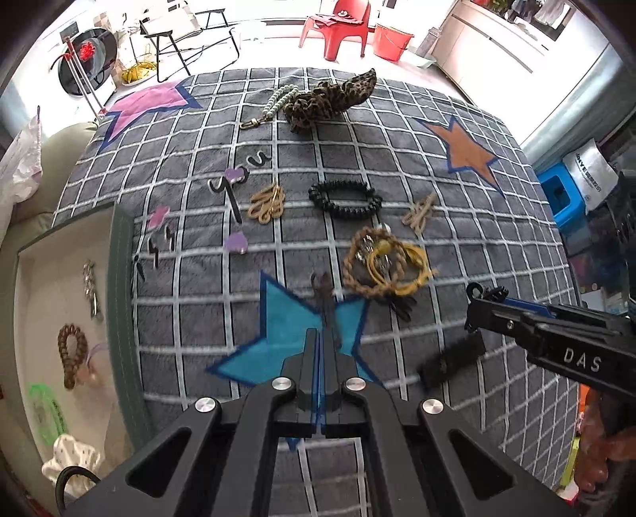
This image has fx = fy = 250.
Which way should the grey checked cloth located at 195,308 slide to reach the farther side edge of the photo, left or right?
right

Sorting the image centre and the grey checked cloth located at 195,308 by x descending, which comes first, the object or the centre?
the centre

